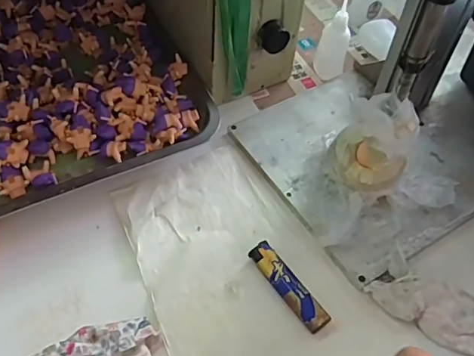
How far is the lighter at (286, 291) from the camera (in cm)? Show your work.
Opposite edges: (254, 246), (322, 327)
True size ≈ 8.6 cm
Size in the image = √((322 - 254)² + (327 - 246)²) = 106 px
Focal length ≈ 490 px
Distance from the camera = focal length × true size / size in the image = 490 × 8.6 / 106 = 39.8 cm
